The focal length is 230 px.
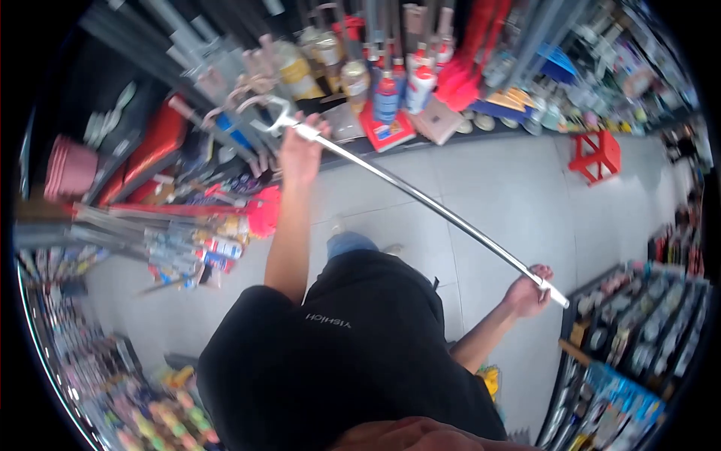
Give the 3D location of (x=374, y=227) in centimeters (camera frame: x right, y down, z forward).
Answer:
(5.2, 0.3, 164.4)

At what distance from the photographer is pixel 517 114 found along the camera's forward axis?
111.0cm

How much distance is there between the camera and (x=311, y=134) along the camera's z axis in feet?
1.355

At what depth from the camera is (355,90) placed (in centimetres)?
86.5

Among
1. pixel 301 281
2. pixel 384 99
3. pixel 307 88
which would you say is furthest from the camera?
pixel 384 99

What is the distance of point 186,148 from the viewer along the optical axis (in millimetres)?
935

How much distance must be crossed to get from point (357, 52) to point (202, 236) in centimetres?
162.9

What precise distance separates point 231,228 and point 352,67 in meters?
1.420

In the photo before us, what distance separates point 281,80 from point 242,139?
47.5cm

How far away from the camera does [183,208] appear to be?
4.627 feet

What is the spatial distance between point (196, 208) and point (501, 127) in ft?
7.974

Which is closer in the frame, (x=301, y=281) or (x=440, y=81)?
(x=301, y=281)

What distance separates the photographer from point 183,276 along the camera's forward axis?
1553mm

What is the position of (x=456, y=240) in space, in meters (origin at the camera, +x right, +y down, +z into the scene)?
(0.586, 0.093, 1.447)

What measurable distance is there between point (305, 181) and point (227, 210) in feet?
4.575

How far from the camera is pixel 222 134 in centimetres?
91.7

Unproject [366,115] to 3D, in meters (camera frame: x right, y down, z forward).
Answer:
(-0.005, -0.624, 1.198)

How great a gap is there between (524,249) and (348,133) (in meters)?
1.376

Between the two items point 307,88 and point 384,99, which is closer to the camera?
point 307,88

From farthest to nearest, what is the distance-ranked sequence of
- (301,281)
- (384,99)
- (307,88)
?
(384,99) > (307,88) > (301,281)

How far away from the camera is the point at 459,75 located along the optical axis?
2.806ft

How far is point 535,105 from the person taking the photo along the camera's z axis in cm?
102.1
